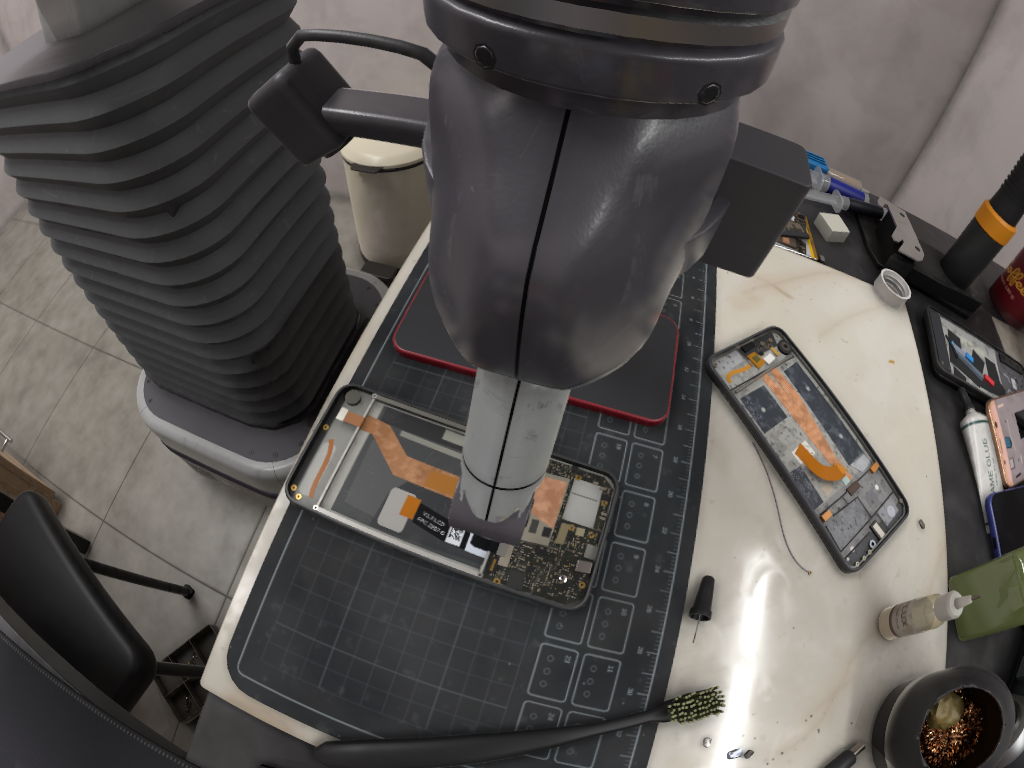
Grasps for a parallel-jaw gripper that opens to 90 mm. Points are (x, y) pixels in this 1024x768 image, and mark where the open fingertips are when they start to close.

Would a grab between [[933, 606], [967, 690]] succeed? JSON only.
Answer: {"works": false, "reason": "blocked"}

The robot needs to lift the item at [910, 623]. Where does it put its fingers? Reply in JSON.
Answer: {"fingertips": [[927, 559], [932, 664]]}

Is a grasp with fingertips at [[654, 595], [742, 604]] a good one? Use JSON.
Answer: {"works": true}

